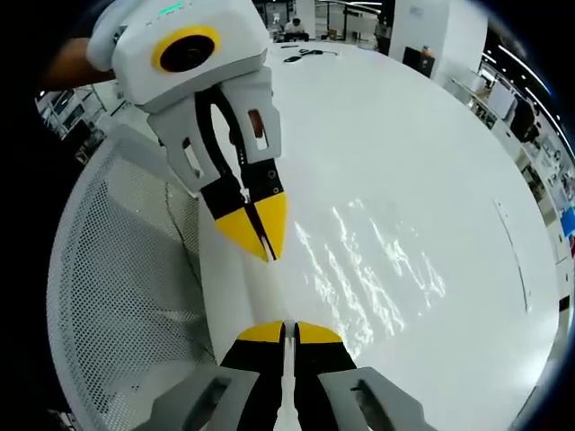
Prompt: Between the point at (263, 340) and the point at (285, 387), what's closest to the camera?
(a) the point at (285, 387) (b) the point at (263, 340)
Response: (b)

Prompt: What distance is the point at (198, 243) from the camera at?
(a) 49.7 cm (b) 22.3 cm (c) 33.3 cm (d) 14.9 cm
Response: (b)

Prompt: How far is it from the point at (358, 114) over to the point at (263, 340)?
(a) 66.0 cm (b) 160.3 cm (c) 102.9 cm (d) 42.4 cm
Response: (d)

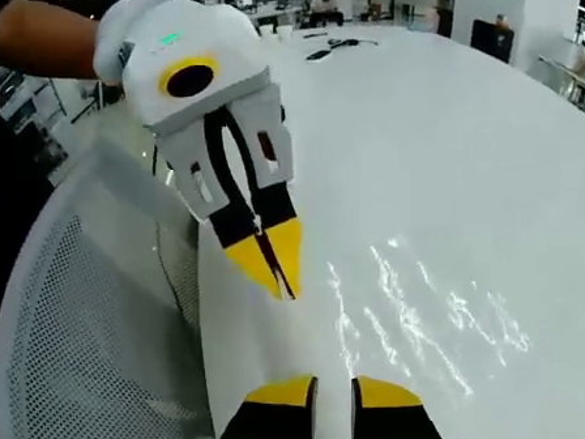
Prompt: Between the point at (336, 316) and the point at (444, 81), what's closest to the camera?
(a) the point at (444, 81) (b) the point at (336, 316)
Response: (b)

Prompt: What distance is the point at (290, 45) from the camera at?
(a) 97.7 cm (b) 66.2 cm
Response: (a)

Prompt: How far is it from the point at (336, 316) over to the point at (179, 76)?
(a) 20.9 cm (b) 11.9 cm
Response: (a)

